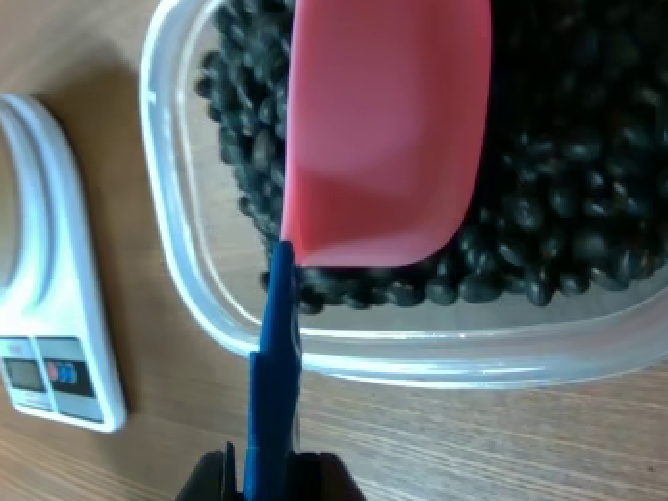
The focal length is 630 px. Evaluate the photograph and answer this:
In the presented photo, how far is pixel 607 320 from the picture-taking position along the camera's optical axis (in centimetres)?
12.2

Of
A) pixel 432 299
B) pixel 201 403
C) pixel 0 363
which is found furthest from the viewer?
pixel 0 363

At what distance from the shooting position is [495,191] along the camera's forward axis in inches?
6.23

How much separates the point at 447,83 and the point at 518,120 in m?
0.046

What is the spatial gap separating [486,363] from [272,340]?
0.060 m

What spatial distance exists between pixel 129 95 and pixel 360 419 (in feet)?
0.677

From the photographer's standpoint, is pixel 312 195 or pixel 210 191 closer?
pixel 312 195

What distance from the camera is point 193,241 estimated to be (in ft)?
0.641

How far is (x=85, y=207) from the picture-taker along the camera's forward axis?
0.362m

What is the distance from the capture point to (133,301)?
0.353 metres

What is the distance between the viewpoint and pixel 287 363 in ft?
0.293

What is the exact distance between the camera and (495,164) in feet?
0.515

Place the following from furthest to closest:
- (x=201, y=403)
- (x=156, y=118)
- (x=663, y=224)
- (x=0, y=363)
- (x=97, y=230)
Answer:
(x=0, y=363) > (x=97, y=230) > (x=201, y=403) > (x=156, y=118) > (x=663, y=224)

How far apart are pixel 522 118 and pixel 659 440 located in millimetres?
102

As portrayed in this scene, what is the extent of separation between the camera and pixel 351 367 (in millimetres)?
160

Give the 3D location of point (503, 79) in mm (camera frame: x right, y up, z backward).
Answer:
(40, 40, -153)

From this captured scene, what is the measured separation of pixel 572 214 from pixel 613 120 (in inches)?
0.85

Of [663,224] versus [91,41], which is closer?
[663,224]

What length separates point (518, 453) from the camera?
213mm

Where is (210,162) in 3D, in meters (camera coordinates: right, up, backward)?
(-0.040, 0.028, -0.199)

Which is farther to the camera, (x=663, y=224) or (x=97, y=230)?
(x=97, y=230)

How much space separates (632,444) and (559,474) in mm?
26

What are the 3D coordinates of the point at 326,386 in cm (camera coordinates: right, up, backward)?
(-0.4, -5.7, -26.4)
